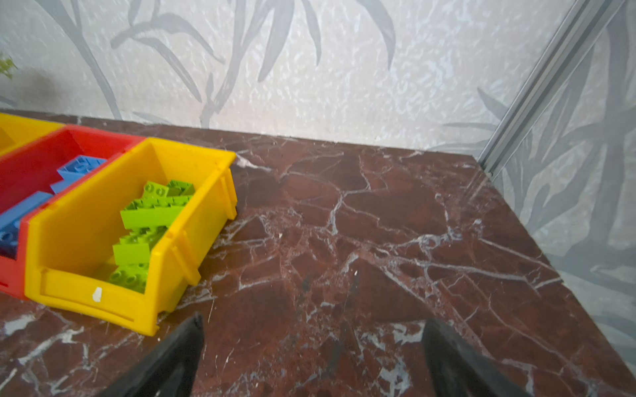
What size is the yellow bin located at (76, 229) along its longest edge?
Judging from the image, the yellow bin located at (76, 229) is about 0.190 m long.

I'd like the distance from the camera to the blue lego located at (82, 164).
The camera sees the blue lego located at (82, 164) at a depth of 0.278 m.

From the camera, how far is the yellow bin located at (76, 229)?
In this image, the depth of the yellow bin located at (76, 229) is roughly 0.210 m.

